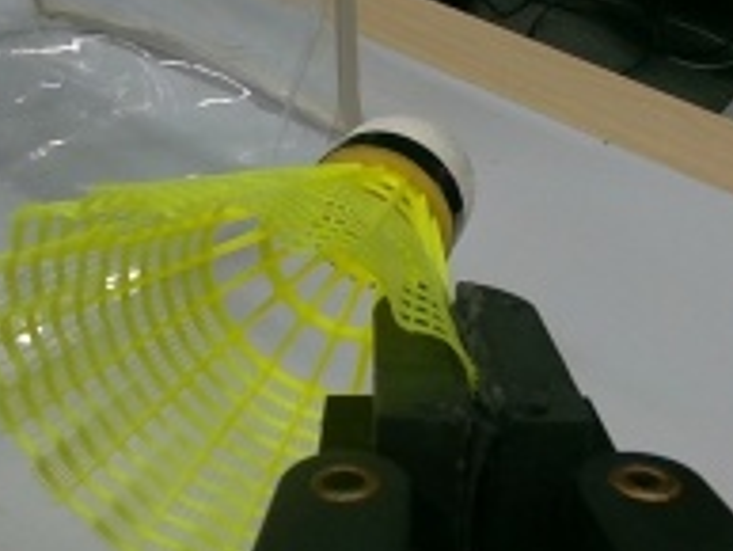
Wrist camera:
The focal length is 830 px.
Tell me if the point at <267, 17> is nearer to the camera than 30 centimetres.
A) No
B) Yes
A)

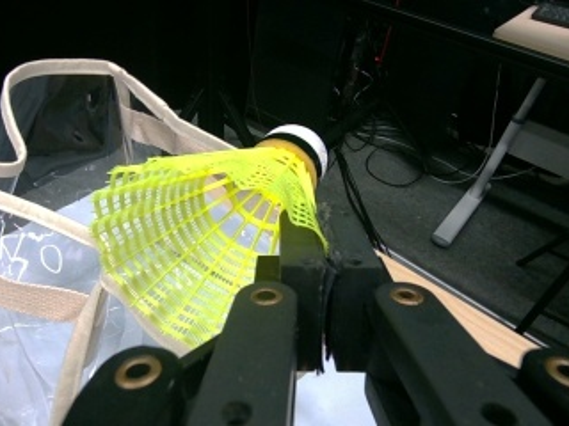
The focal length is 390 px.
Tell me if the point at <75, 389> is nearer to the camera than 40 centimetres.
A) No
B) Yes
B)

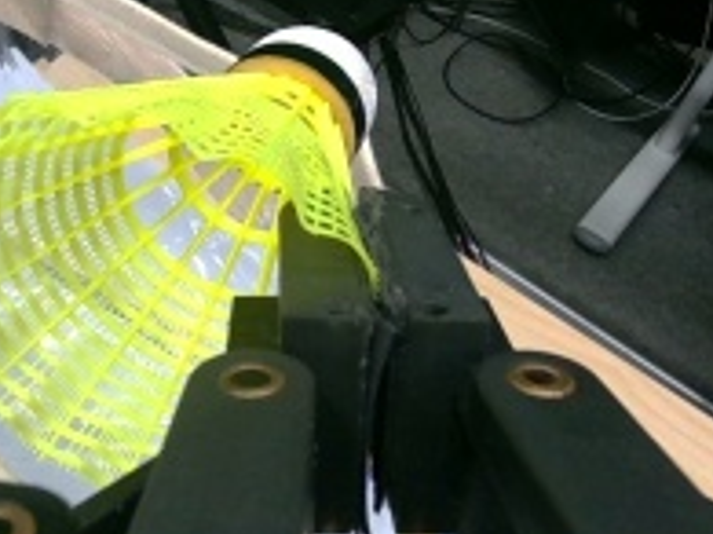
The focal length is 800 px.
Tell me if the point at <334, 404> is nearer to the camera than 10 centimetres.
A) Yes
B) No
A)

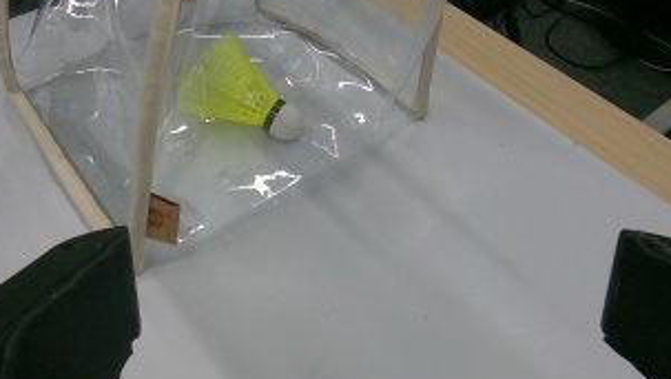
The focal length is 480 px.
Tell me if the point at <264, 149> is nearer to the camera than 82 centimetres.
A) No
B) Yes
B)

